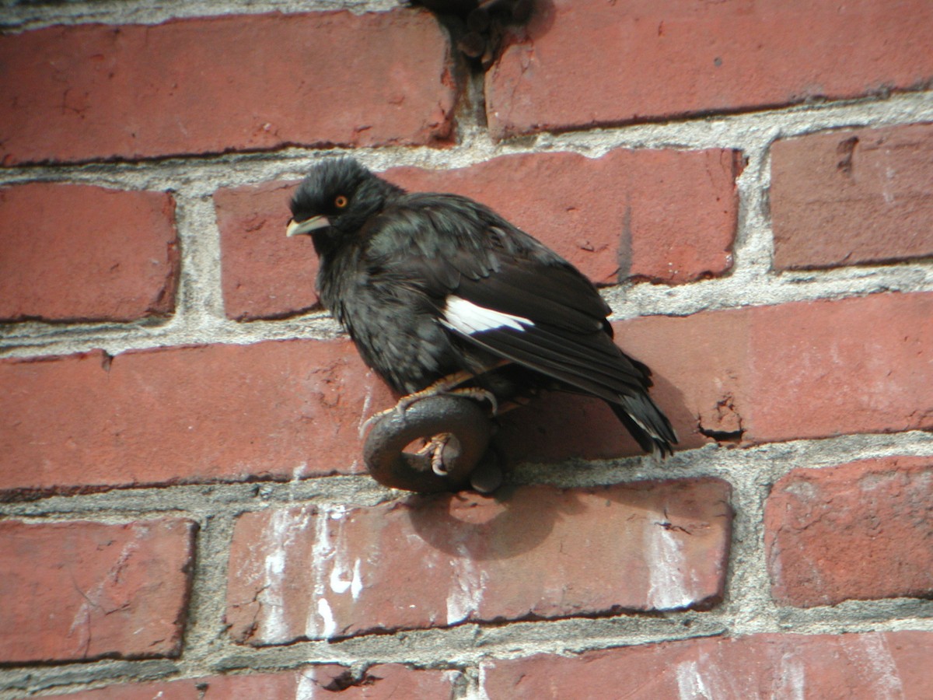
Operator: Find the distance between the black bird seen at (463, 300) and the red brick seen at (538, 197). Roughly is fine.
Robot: Roughly 53 mm
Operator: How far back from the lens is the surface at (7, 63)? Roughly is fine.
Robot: Roughly 737 mm
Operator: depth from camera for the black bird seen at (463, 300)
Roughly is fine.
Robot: Roughly 699 mm
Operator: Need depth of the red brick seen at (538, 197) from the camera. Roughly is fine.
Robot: Roughly 708 mm
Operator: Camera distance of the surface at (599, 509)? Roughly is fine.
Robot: Roughly 650 mm
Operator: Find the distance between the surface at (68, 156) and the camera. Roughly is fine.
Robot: Roughly 716 mm
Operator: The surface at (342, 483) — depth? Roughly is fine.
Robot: Roughly 666 mm
